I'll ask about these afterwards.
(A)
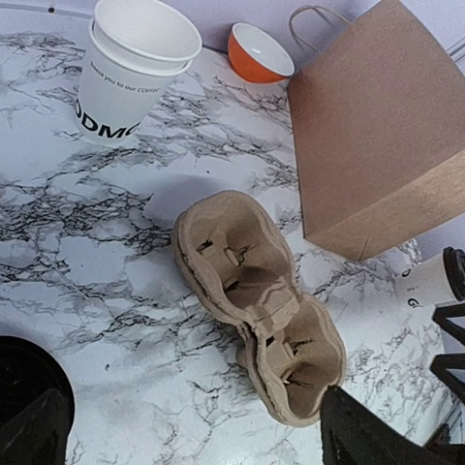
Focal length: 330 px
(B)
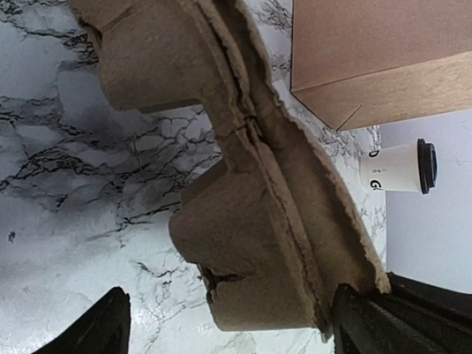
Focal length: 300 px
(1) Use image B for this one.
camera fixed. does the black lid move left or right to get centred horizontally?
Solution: Left.
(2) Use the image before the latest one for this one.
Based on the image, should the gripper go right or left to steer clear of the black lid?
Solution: Right.
